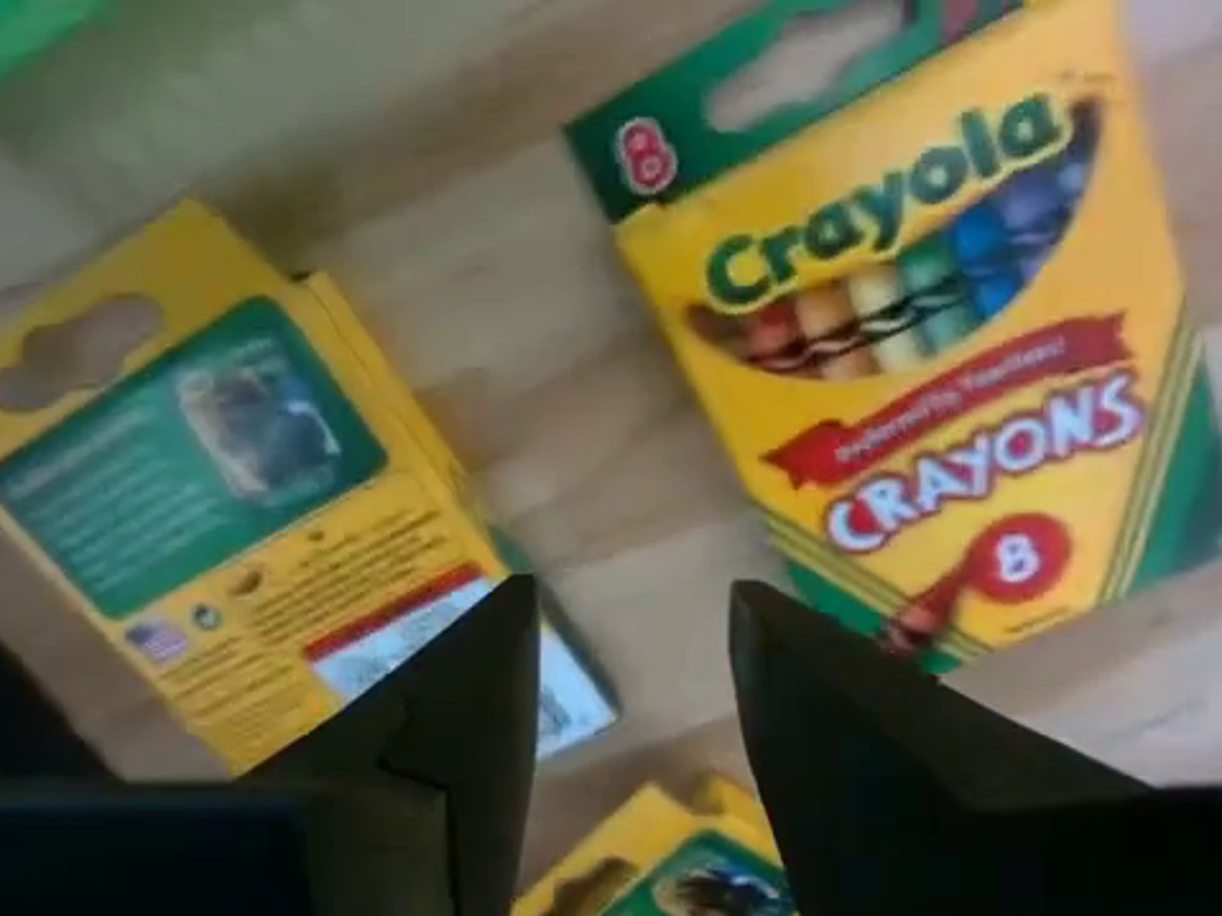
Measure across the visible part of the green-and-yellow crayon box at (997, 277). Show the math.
Actual size ~ 7.5 cm
Endpoints: (705, 405), (1165, 204)
Size in pixels = sqrt((1165 - 705)**2 + (405 - 204)**2) = 502 px
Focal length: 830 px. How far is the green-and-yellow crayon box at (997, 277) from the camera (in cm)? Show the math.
Depth = focal length * actual size / size in pixels = 830 * 7.5 / 502 = 12.4 cm
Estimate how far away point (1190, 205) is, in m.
0.129
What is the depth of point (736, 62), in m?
0.121
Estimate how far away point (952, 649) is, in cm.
15.6
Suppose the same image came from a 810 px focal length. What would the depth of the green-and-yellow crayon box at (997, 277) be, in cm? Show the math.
Depth = focal length * actual size / size in pixels = 810 * 7.5 / 502 = 12.1 cm
